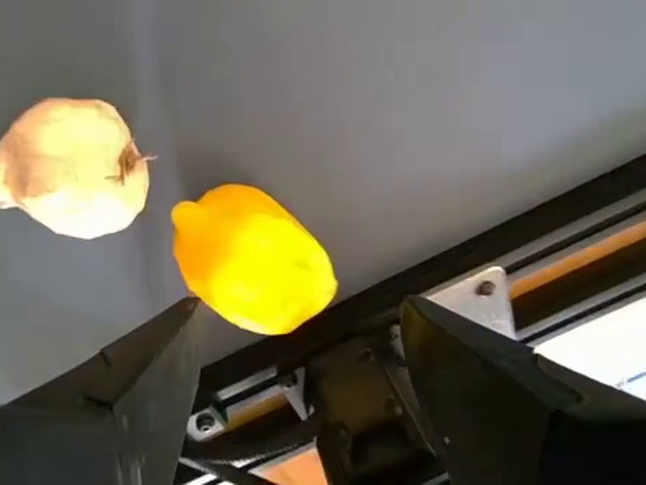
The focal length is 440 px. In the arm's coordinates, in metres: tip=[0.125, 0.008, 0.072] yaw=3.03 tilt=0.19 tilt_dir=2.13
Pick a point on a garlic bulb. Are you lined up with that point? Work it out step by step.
Garlic bulb: at (63, 170)
Going straight down, the gripper lands at: (281, 236)
Offset right in the image: about -0.063 m
Offset up in the image: about 0.028 m
Image right, in the arm's axes = (cos(yaw), sin(yaw)) = (cos(3.03), sin(3.03)) = (-0.994, 0.111)
Image up, in the arm's axes = (-sin(yaw), cos(yaw)) = (-0.111, -0.994)
Move = offset right * image right + offset up * image up = -0.063 * (-0.994, 0.111) + 0.028 * (-0.111, -0.994) = (0.060, -0.035) m
Goal = tip + move = (0.125, 0.008) + (0.060, -0.035) = (0.185, -0.027) m
Length of the move = sqrt(0.060^2 + (-0.035)^2) = 0.069 m
Lined up (within 0.02 m)? 0.069 >= 0.02, so no
